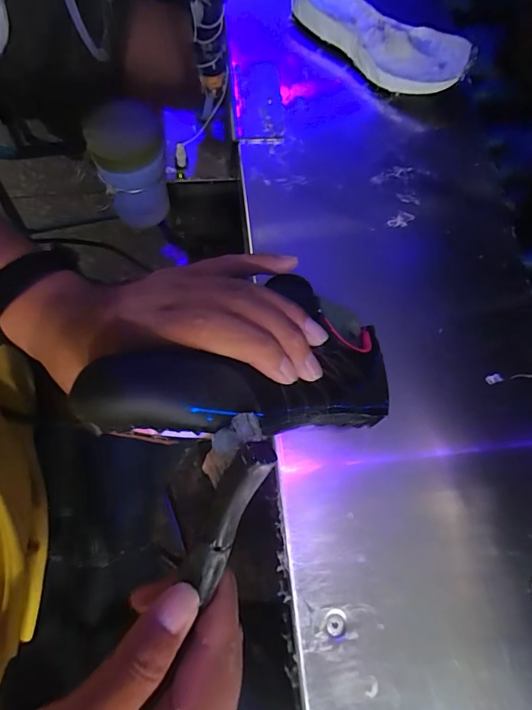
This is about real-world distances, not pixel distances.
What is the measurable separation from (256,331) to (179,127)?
0.34 meters

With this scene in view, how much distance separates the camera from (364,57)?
390 millimetres

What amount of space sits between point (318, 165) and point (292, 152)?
0.086 ft

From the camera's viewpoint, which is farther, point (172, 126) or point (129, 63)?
point (129, 63)

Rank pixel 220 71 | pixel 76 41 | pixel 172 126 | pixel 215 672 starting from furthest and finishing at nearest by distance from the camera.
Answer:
pixel 76 41, pixel 172 126, pixel 220 71, pixel 215 672

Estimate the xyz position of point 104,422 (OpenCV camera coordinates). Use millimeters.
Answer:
(-68, 28, 188)

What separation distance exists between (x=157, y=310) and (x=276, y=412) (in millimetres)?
78

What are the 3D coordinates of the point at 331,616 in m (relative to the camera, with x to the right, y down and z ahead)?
(0.043, 0.173, 0.312)

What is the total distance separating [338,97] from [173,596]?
414 millimetres

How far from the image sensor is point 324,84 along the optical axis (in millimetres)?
400

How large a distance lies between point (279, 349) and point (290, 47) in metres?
0.37

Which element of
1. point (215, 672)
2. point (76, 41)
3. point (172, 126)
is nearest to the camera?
point (215, 672)

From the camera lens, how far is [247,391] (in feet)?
0.67

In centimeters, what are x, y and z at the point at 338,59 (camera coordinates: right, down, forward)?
(7.1, -29.2, 40.9)

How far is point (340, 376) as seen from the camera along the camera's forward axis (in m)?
0.27

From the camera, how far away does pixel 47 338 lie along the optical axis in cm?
25.2

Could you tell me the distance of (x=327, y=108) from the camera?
1.286 feet

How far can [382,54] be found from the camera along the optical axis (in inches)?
15.52

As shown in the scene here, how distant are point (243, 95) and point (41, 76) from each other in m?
0.28

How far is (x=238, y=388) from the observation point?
8.00 inches

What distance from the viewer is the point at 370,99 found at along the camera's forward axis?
403mm

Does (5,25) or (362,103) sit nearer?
(362,103)

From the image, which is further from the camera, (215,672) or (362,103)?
(362,103)
